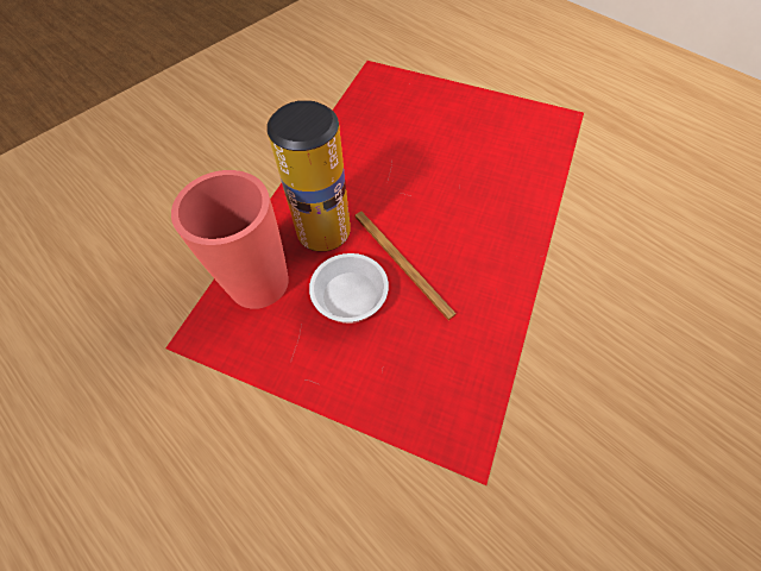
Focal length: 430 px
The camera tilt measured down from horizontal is 60 degrees.
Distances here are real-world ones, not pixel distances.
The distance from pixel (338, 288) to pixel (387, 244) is 6.6 cm.
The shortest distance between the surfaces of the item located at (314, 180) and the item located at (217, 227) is 2.0 cm.
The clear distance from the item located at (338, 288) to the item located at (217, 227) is 2.4 cm.
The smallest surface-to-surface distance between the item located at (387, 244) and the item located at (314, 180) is 0.9 cm.
